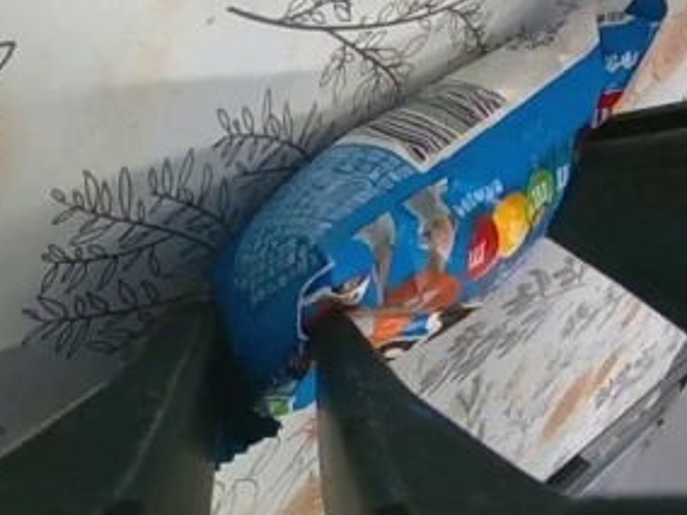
(1) what's the real distance the spot at pixel x=489, y=223 to the spot at pixel x=632, y=37
In mm, please.
Solution: roughly 66 mm
(2) Tell me the distance between the camera and the spot at pixel x=44, y=80. In mm, please.
Solution: About 103 mm.
(3) The spot at pixel x=487, y=409 is how far from the camera in mm?
Solution: 332 mm.
(4) Estimate the distance between the camera and the spot at pixel x=102, y=184. In mm, please.
Solution: Looks like 120 mm.
(5) How much greater is the camera distance to the spot at pixel x=632, y=37 than to the spot at pixel x=489, y=223 in mm?
Solution: I'd say 41 mm.
